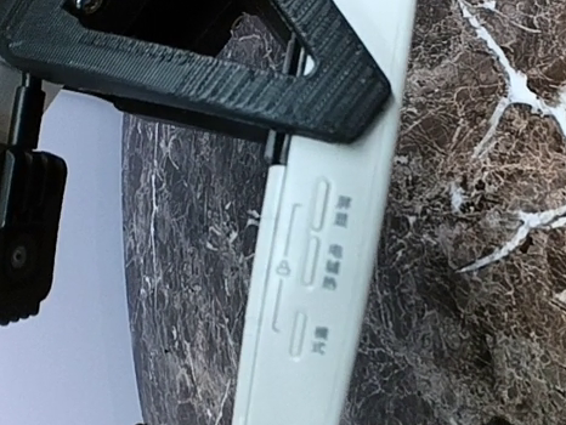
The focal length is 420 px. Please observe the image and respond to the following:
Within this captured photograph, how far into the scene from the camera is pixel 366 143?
0.080 m

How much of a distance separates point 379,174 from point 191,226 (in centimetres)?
38.6

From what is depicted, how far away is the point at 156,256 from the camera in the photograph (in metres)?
0.519

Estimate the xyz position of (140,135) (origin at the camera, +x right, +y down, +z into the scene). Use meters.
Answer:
(-0.226, -0.122, 0.629)

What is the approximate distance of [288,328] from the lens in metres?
0.082

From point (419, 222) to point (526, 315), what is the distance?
0.261ft

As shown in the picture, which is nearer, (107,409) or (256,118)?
(256,118)

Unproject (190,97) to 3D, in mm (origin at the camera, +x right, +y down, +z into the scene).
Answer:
(-18, -22, 76)

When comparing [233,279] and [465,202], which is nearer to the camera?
[465,202]

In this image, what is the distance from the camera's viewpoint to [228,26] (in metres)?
0.126

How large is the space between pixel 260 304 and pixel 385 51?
0.057 meters

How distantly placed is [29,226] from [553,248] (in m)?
0.208

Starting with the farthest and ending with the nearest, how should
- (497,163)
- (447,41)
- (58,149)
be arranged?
(58,149), (447,41), (497,163)

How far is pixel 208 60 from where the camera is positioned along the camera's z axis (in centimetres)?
7.5

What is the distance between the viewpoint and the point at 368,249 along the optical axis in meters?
0.080

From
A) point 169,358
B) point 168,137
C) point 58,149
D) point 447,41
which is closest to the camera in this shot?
point 447,41

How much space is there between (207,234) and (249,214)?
0.252 ft

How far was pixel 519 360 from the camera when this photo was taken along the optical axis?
168mm

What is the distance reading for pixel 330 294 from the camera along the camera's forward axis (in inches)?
3.19

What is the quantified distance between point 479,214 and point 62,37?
0.194 metres

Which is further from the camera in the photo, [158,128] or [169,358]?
[158,128]

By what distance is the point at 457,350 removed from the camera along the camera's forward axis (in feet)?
0.643

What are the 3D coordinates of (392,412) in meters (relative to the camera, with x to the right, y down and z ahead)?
(0.064, 0.118, 0.221)
